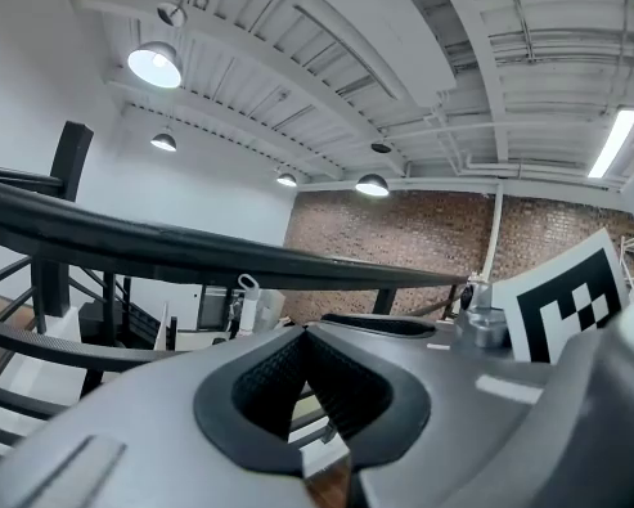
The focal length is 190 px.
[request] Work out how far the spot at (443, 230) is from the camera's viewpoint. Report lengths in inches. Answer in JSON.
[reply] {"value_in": 122.3}
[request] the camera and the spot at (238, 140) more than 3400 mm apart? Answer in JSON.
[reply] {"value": true}
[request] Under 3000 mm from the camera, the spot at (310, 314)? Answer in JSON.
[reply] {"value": false}
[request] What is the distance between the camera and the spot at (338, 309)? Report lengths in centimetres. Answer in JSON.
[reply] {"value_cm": 446.8}
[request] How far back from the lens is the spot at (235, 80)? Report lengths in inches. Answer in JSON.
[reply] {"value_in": 81.2}
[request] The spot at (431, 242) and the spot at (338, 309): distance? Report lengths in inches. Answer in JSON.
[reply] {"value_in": 96.7}
